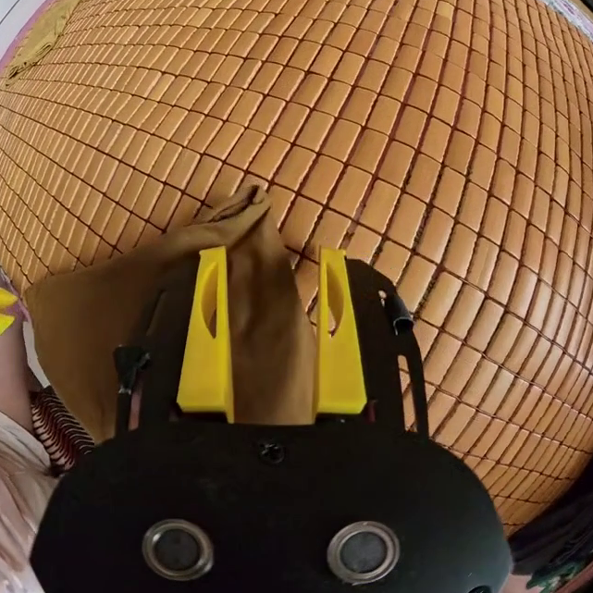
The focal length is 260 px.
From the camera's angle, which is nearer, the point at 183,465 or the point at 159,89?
the point at 183,465

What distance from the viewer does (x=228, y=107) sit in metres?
0.191

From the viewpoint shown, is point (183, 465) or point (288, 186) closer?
point (183, 465)

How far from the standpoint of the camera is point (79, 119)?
20.7cm

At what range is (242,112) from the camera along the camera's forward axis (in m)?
0.190

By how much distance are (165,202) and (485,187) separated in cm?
28.1

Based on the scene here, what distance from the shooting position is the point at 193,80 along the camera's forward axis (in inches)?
7.61

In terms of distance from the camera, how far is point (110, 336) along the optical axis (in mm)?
217

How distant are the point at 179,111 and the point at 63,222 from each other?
0.192 meters

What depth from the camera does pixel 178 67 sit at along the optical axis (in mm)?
193

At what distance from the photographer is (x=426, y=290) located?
18.4 centimetres

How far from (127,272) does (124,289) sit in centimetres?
1.6

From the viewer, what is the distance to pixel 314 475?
0.047m

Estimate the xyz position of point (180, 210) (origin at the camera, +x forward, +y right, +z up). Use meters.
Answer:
(0.200, -0.100, 0.072)

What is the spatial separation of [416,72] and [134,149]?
292mm

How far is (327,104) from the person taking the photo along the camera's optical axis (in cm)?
18.2

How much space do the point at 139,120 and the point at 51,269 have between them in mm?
208

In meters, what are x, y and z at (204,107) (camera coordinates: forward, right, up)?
(0.193, -0.086, 0.177)

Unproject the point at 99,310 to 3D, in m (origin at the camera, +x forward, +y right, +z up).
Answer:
(0.216, -0.196, -0.022)

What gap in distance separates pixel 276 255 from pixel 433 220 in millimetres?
125
